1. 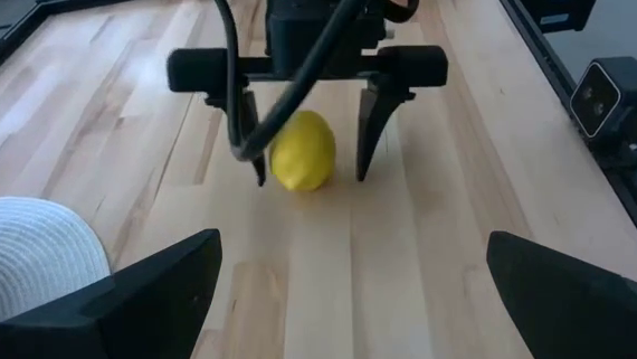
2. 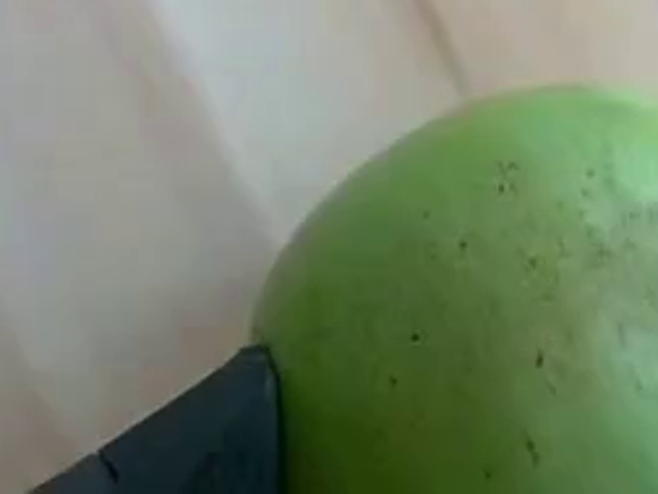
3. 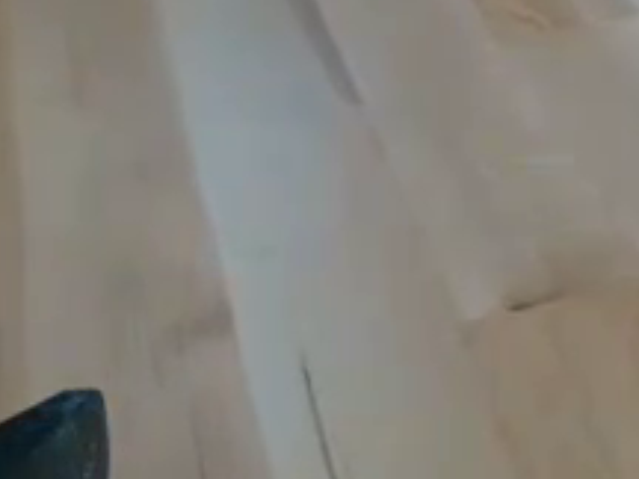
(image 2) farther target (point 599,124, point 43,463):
point 43,463
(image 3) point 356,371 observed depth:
19.6 centimeters
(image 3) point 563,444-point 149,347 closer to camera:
point 563,444
